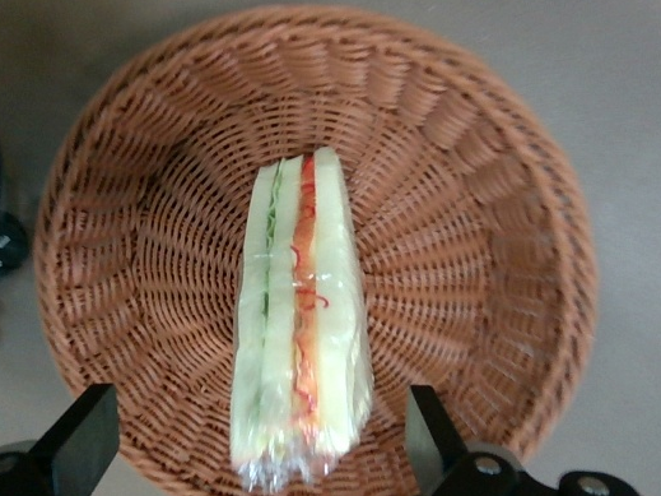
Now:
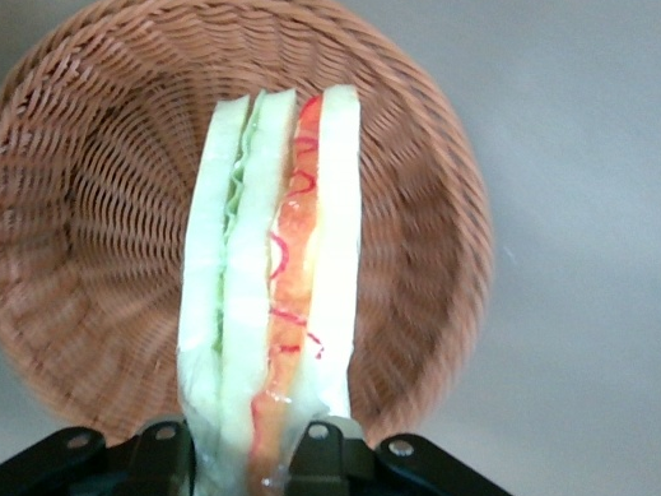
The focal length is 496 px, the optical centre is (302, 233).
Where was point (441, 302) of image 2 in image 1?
[522, 384]
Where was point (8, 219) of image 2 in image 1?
[80, 222]
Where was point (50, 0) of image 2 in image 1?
out of view
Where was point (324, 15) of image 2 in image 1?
[465, 73]
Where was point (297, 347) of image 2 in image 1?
moved
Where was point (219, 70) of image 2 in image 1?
[327, 102]
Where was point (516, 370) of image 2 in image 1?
[572, 454]
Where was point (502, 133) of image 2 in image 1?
[608, 214]
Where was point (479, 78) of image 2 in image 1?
[596, 154]
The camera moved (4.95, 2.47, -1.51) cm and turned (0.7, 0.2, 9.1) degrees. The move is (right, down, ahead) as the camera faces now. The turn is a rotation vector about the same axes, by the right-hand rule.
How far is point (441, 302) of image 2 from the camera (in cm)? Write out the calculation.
Match in image 1: (522, 384)
Lens distortion: small
Without the rotation = (522, 384) rotated by (-0.7, -0.2, -9.1) degrees = (542, 354)
Disparity in x = 542 - 441 = 101 px
Pixels from centre = 542 - 302 = 240 px
Depth = (focal length * move right - pixels from centre * move ahead) / disparity = (496 * 4.95 - 240 * (-1.51)) / 101 = (2455.2 - (-362.4)) / 101 = 2817.6 / 101 = 27.9 cm
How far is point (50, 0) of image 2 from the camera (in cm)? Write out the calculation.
Match in image 1: out of view, so can't triangulate
Depth by eye: about 29.9 cm
